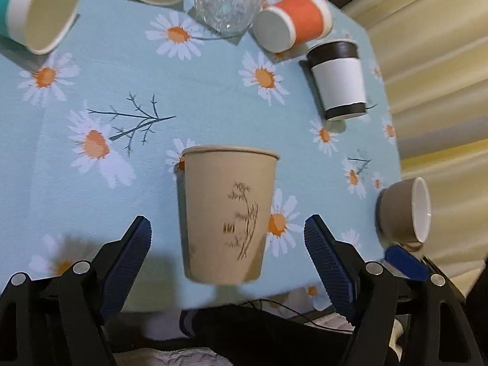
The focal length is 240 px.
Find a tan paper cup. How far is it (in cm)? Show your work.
Pixel: (229, 183)
Edges: (186, 215), (269, 215)
Apparent size = 269 - 186 = 83 px
Physical size ~ 5.4 cm
Distance from the camera = focal length * physical size / apparent size = 240 * 5.4 / 83 = 15.6 cm
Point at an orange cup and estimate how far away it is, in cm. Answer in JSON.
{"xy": [303, 17], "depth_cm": 23.8}
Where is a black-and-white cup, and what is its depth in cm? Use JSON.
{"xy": [334, 62], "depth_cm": 25.6}
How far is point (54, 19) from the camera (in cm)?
13.6
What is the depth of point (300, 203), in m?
0.248
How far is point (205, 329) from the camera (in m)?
0.440
